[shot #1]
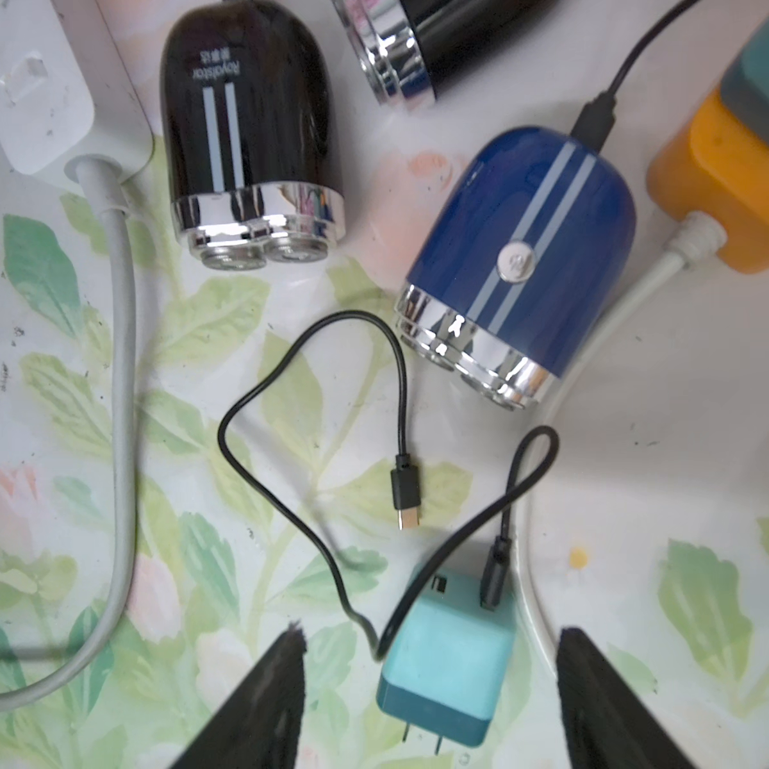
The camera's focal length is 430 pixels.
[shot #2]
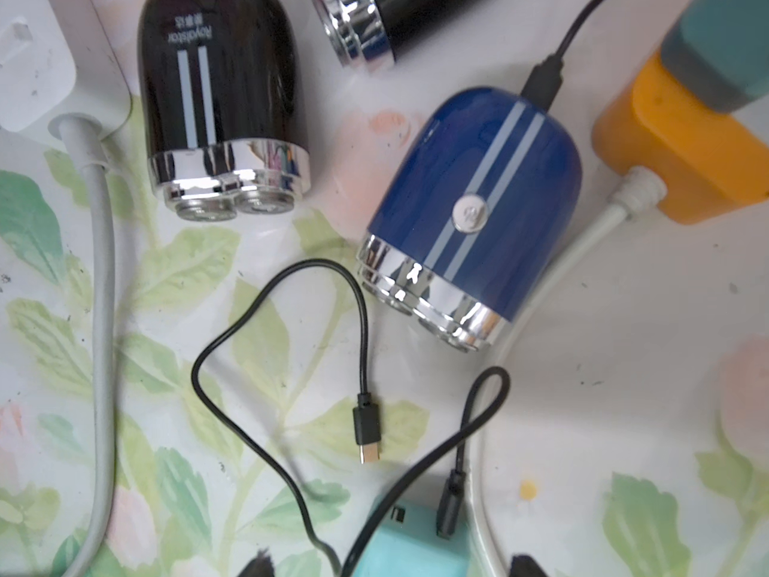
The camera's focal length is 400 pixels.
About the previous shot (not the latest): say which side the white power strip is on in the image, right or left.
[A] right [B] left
B
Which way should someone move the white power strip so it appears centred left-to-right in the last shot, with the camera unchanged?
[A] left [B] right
B
